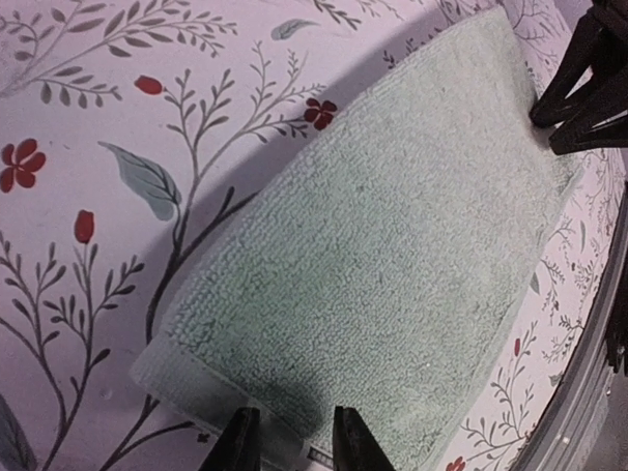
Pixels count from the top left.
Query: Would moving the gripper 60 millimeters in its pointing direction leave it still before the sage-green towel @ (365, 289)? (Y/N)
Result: N.
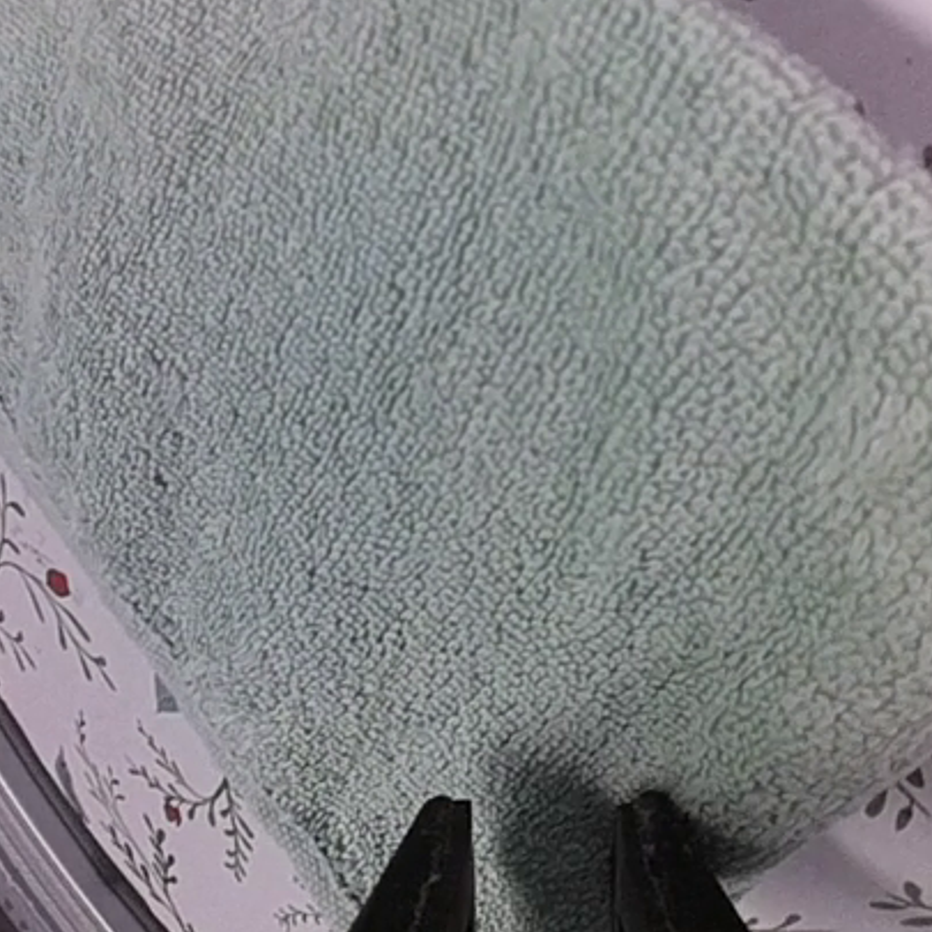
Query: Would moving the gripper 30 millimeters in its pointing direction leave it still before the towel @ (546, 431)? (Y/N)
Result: N.
